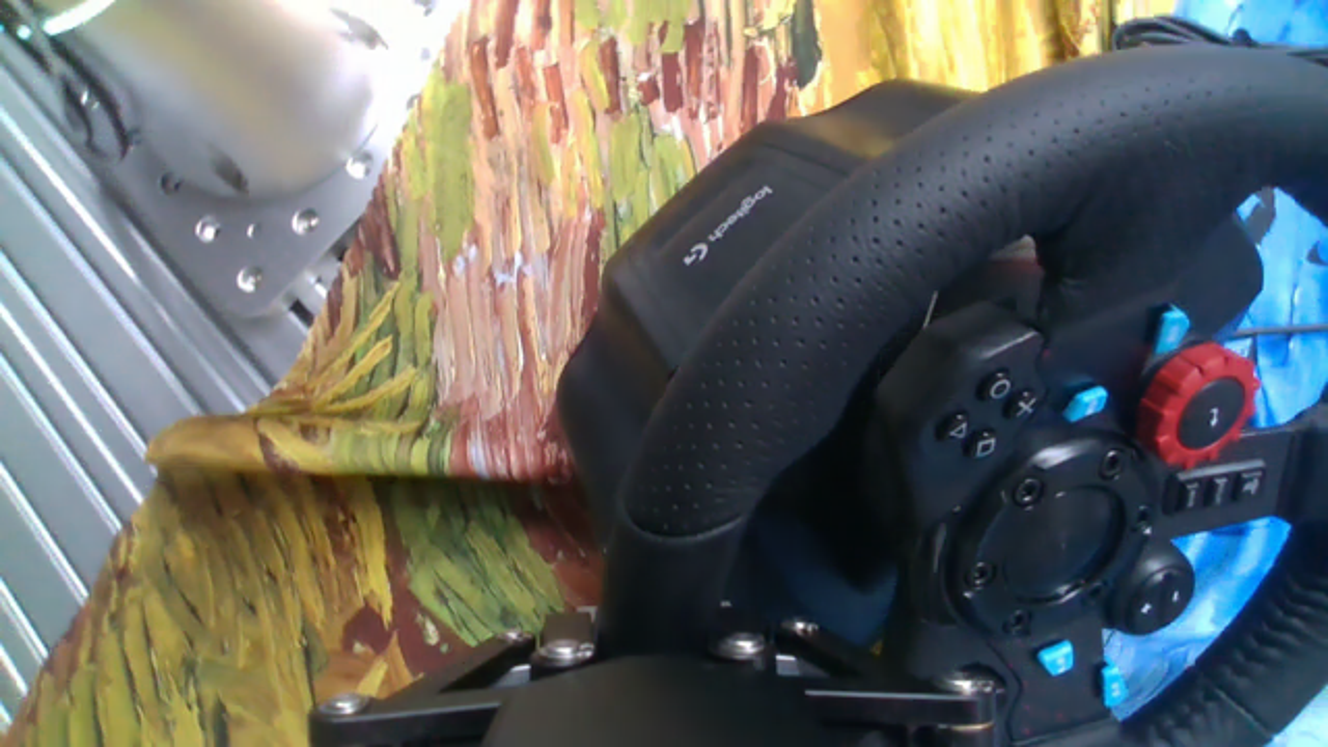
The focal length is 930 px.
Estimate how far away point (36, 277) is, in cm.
60.6
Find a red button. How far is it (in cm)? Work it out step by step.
Pixel: (1206, 364)
Endpoints: (1169, 463), (1226, 348)
Apparent size = √((1226 − 1169)² + (463 − 348)²) = 128 px
Physical size ≈ 3.4 cm
Depth = focal length × physical size ÷ apparent size = 930 × 3.4 ÷ 128 = 24.7 cm
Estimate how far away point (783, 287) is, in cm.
19.5
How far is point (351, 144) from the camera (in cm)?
54.0
